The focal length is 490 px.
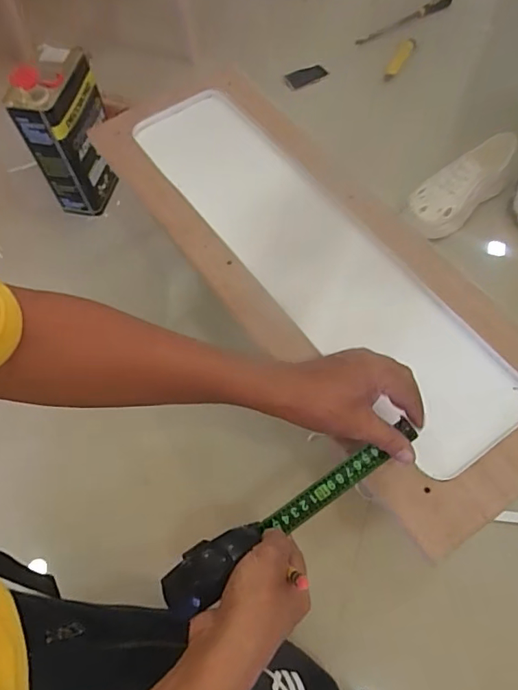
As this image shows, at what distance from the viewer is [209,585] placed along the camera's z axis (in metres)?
0.368

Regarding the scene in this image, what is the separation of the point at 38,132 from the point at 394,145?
861mm

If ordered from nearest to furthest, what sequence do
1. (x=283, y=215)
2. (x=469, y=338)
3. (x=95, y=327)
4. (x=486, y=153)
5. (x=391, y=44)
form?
(x=95, y=327)
(x=469, y=338)
(x=283, y=215)
(x=486, y=153)
(x=391, y=44)

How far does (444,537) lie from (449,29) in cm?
129.0

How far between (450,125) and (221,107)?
791mm

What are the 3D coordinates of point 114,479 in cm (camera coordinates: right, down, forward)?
(-23.5, 22.1, 80.0)

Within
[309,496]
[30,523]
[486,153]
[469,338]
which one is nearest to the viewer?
[309,496]

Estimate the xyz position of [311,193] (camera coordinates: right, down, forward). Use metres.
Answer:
(0.070, -0.202, 0.663)

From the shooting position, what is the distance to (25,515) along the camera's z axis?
77.1cm

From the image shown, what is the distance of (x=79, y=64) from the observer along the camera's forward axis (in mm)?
825

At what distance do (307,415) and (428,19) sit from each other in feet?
4.170

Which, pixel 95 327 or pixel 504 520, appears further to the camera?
pixel 504 520

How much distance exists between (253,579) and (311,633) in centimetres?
41.4

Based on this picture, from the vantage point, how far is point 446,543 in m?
0.427

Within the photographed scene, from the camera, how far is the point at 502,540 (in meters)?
0.678

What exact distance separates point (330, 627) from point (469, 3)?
142.4 centimetres

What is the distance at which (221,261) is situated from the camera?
1.911 ft

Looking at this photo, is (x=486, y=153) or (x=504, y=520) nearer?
(x=504, y=520)

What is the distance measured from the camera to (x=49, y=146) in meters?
0.826

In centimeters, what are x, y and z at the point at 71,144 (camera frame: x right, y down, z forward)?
(-31.4, -33.6, 84.4)

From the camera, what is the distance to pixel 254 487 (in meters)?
0.780

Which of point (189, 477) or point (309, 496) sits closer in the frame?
point (309, 496)

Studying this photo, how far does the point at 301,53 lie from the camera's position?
1.430 m
